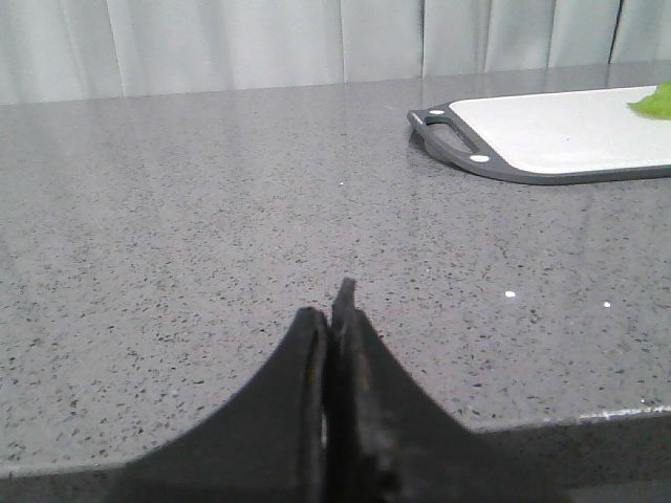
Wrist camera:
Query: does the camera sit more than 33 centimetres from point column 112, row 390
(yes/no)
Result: no
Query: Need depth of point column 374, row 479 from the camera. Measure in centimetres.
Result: It's about 6.7 centimetres away.
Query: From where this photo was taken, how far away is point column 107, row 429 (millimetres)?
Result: Close to 193 millimetres.
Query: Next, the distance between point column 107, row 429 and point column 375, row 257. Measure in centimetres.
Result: My estimate is 15.9 centimetres.
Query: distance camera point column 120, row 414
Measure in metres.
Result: The camera is 0.199 metres from point column 120, row 414.
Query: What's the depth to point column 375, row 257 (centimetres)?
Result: Roughly 29.5 centimetres from the viewpoint.
